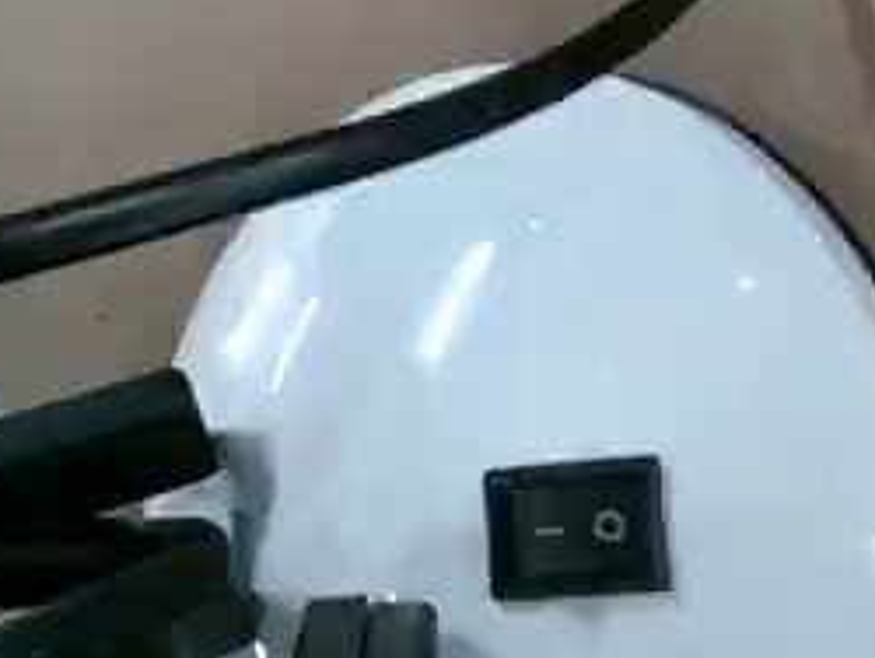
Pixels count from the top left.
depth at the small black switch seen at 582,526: 0.172 m
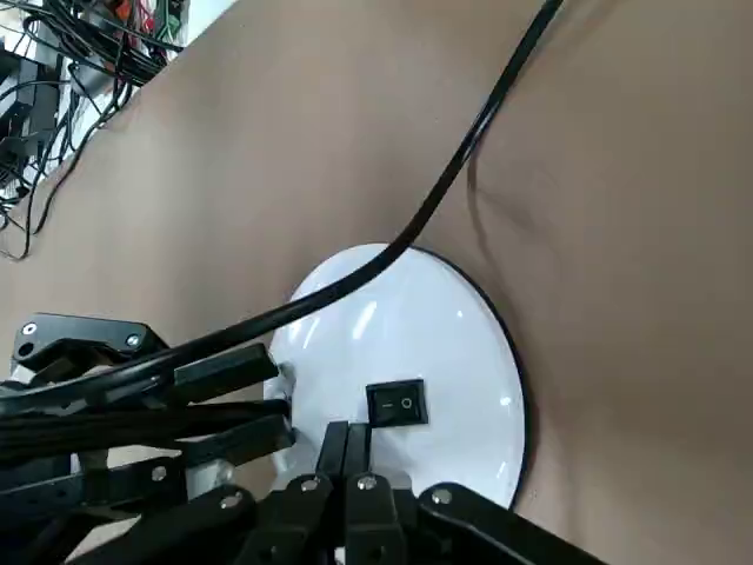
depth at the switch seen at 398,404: 0.176 m
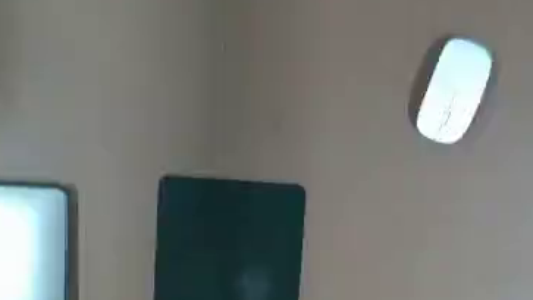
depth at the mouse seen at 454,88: 0.606 m
